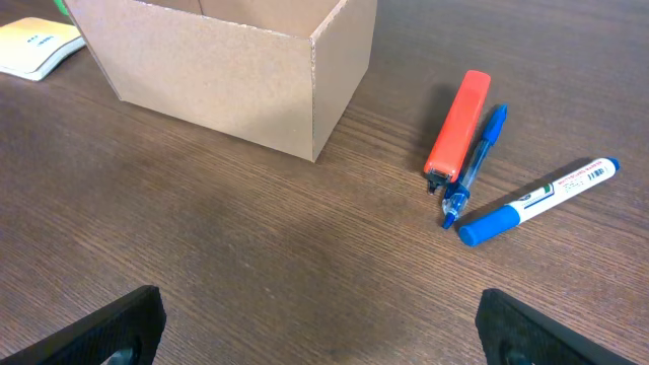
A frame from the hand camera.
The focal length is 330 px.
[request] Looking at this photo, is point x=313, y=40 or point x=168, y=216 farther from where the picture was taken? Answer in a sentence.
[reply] I think point x=168, y=216.
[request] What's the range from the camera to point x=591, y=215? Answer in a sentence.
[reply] I'd say 23.0 cm.
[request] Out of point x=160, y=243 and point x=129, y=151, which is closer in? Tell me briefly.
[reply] Should be point x=160, y=243.
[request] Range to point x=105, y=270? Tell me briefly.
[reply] About 20.6 cm from the camera.
